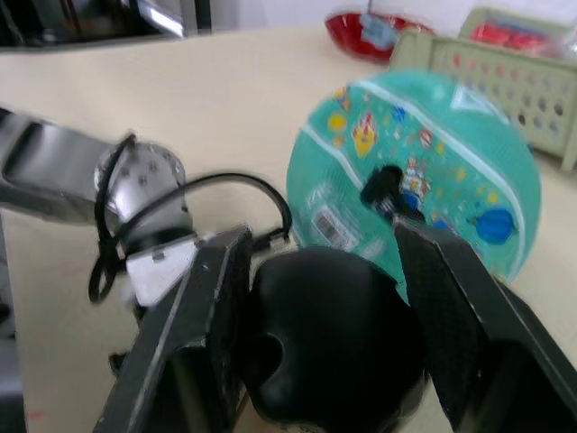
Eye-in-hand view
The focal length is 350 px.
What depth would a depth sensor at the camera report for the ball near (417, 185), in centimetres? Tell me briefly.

The ball near (417, 185) sits 22 cm from the camera.

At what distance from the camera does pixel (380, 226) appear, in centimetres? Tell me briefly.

The scene depth at pixel (380, 226) is 22 cm.

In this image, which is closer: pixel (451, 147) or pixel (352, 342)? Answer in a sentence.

Comparing pixel (451, 147) and pixel (352, 342), the smaller distance from the camera belongs to pixel (352, 342).

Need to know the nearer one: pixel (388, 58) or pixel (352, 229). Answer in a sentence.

Of pixel (388, 58) and pixel (352, 229), the one in front from the camera's view is pixel (352, 229).

